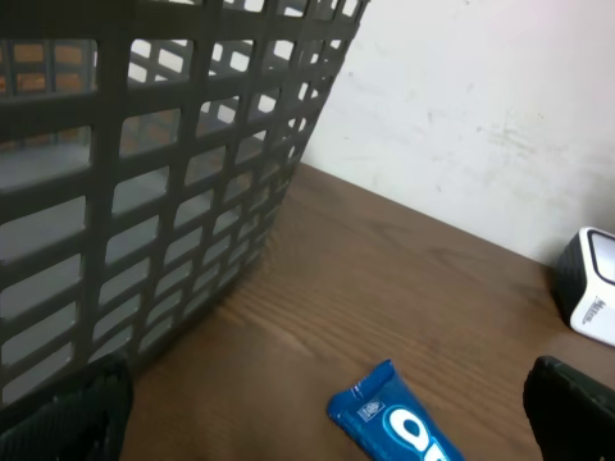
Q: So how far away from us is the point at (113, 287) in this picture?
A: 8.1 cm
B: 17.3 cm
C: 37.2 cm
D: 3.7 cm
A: B
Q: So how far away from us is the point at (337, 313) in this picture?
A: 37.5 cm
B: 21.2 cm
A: A
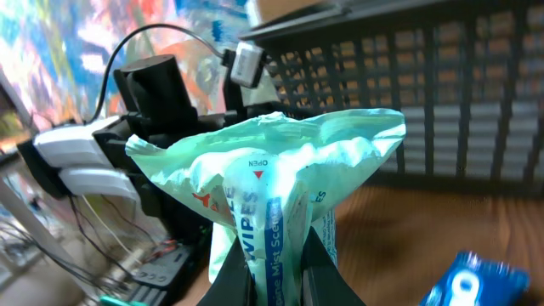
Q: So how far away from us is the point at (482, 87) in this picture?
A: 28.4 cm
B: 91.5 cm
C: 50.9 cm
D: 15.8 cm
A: A
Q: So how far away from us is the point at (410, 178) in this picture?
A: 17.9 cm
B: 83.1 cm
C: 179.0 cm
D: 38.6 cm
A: D
